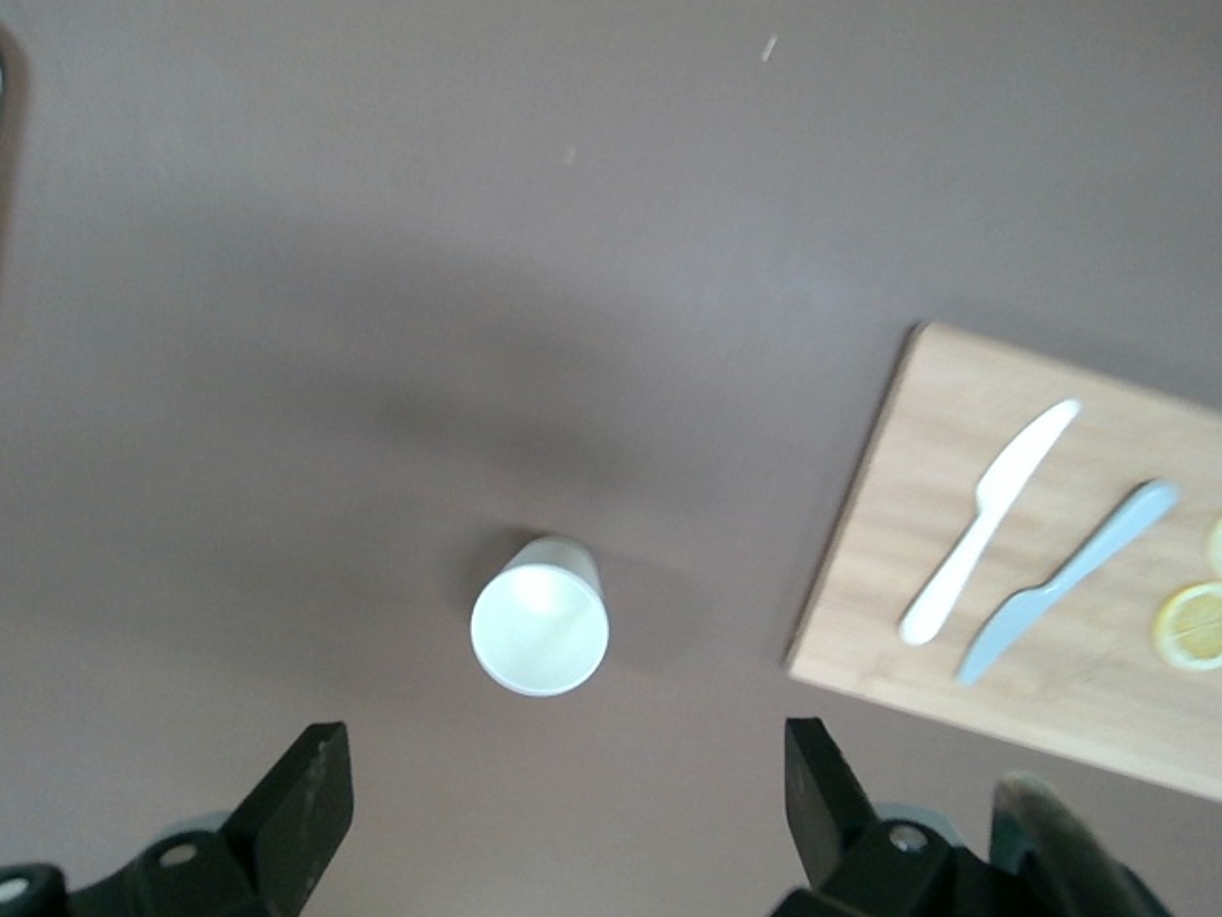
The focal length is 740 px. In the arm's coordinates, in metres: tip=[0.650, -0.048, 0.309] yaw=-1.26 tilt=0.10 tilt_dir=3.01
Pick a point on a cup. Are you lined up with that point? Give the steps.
Cup: pixel (545, 650)
Going straight down, the gripper lands at: (614, 456)
Error right in the picture ≈ -0.039 m
Error up in the picture ≈ -0.098 m
Picture right, in the arm's axes = (cos(yaw), sin(yaw)) = (cos(-1.26), sin(-1.26)) = (0.306, -0.952)
Picture up, in the arm's axes = (-sin(yaw), cos(yaw)) = (0.952, 0.306)
Move = error right * picture right + error up * picture up = -0.039 * (0.306, -0.952) + (-0.098) * (0.952, 0.306) = (-0.105, 0.007) m
Target = tip + move = (0.650, -0.048) + (-0.105, 0.007) = (0.545, -0.041) m
Length of the move = sqrt((-0.105)^2 + 0.007^2) = 0.105 m
Lined up (within 0.02 m)? 0.105 >= 0.02, so no
